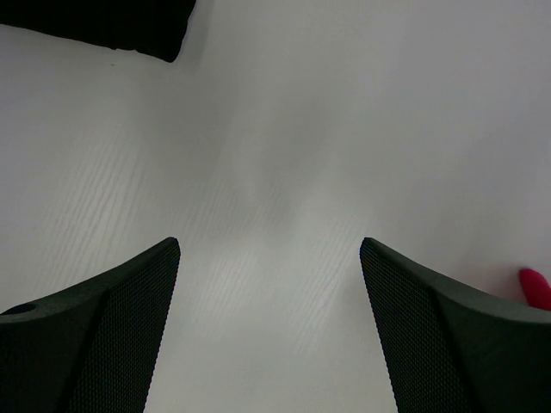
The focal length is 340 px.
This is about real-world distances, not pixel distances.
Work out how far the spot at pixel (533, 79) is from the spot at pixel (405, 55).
Somewhere around 5.4 inches.
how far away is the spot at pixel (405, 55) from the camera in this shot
Around 12.3 inches.
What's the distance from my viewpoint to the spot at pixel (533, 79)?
13.0 inches, roughly.
